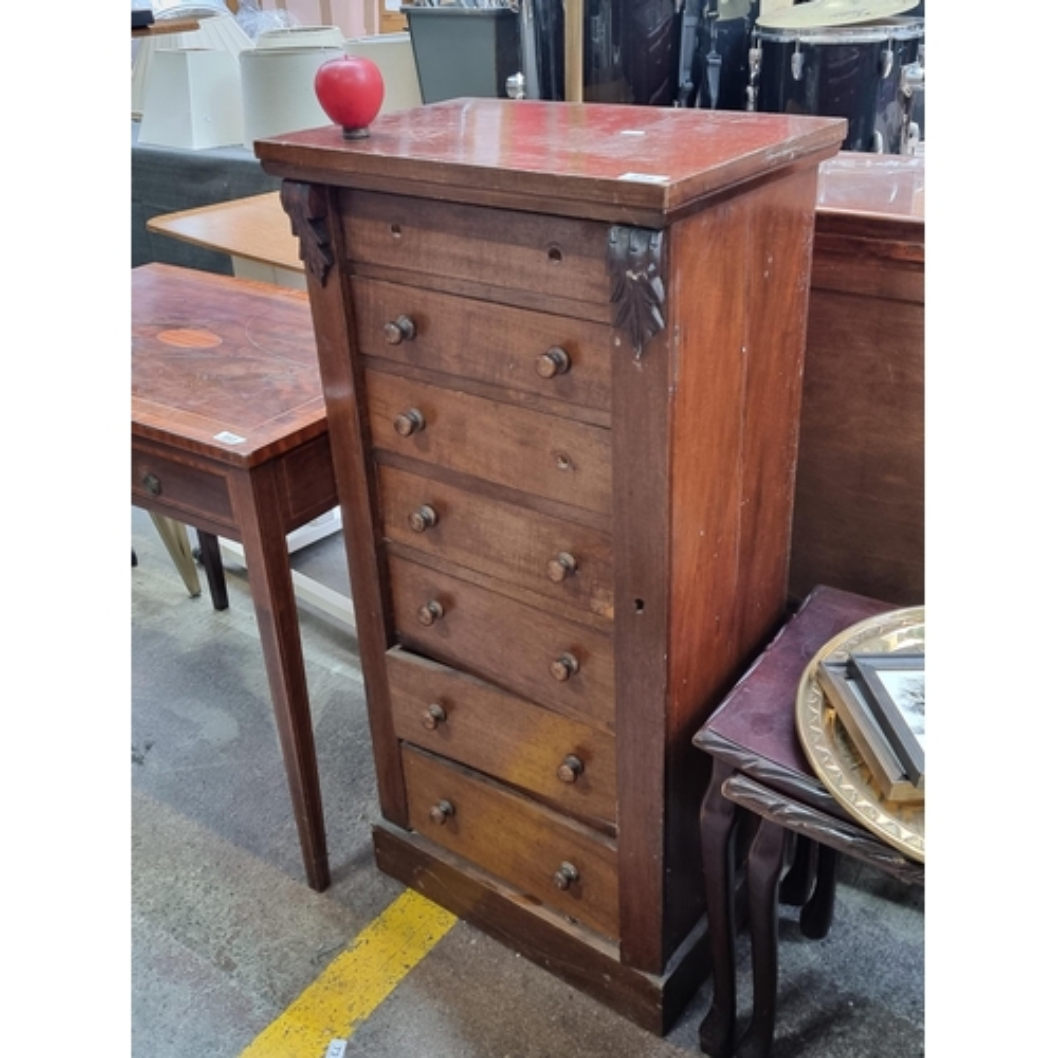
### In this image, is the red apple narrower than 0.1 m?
yep

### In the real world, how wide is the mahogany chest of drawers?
about 0.61 m

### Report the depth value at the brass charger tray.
about 2.10 m

